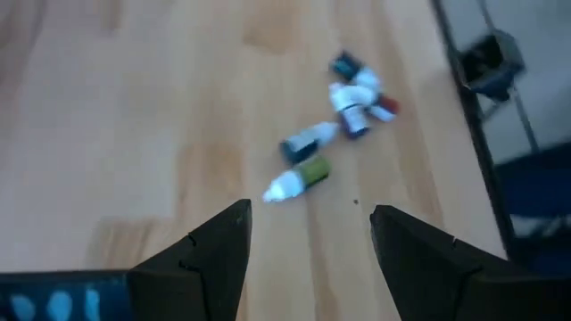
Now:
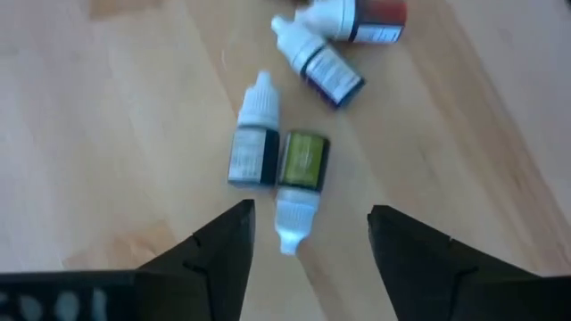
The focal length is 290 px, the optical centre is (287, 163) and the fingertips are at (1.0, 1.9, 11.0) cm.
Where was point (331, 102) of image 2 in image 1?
[349, 134]
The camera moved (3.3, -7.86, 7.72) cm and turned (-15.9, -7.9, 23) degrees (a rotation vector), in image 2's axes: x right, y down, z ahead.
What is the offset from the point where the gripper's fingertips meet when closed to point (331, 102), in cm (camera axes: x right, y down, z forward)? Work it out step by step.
In image 1: (349, 134)
Lens distortion: small
With the camera's turn undone = (349, 134) rotated by (15.9, 7.9, -23) degrees = (363, 13)
Disparity in y = 13 - 102 = -89 px
Pixels from centre = 13 - 163 = -150 px
Depth = (focal length * move down - pixels from centre * move ahead) / disparity = (290 * (-7.86) - (-150) * 7.72) / (-89) = (-2279.4 - (-1158)) / (-89) = -1121.4 / (-89) = 12.6 cm
Right of the camera = (x - centre x) * depth / focal length = (331 - 287) * 12.6 / 290 = 1.9 cm
Down from the camera = (y - centre y) * depth / focal length = (102 - 163) * 12.6 / 290 = -2.7 cm
From the fingertips = (right, down, depth) - fingertips = (1.9, -2.7, 12.6) - (1.0, 1.9, 11.0) = (0.9, -4.6, 1.6) cm
Would the fingertips close on that exact spot? no
